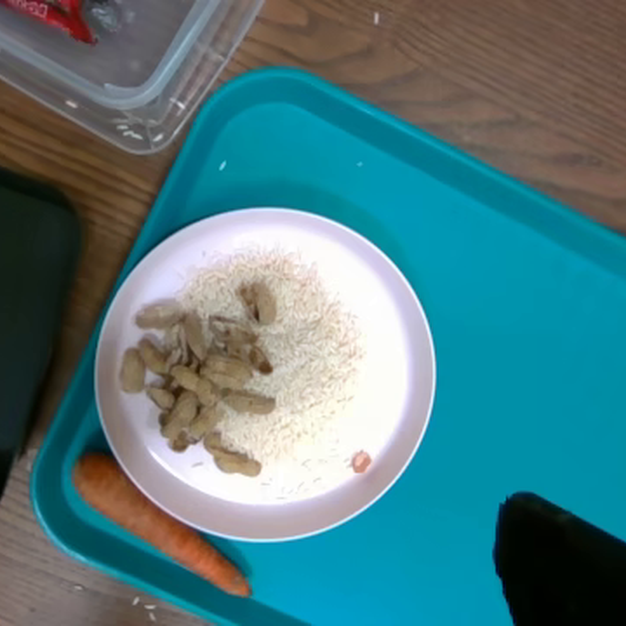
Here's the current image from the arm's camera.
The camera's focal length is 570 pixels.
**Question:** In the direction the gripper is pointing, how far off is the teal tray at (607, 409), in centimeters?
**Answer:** 20.4 centimeters.

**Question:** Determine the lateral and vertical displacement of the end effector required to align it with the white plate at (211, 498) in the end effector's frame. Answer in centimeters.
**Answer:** 1.0 centimeters left / 17.1 centimeters down.

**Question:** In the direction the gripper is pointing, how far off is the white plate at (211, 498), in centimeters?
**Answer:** 18.0 centimeters.

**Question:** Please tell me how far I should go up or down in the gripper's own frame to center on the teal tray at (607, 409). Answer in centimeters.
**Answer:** 12.5 centimeters down.

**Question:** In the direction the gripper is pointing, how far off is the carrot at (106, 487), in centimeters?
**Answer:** 16.7 centimeters.

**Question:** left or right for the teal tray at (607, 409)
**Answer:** Right.

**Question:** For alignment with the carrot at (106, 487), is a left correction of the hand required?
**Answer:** Yep.

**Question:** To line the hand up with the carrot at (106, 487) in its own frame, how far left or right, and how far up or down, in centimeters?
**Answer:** 6.7 centimeters left / 15.1 centimeters down.

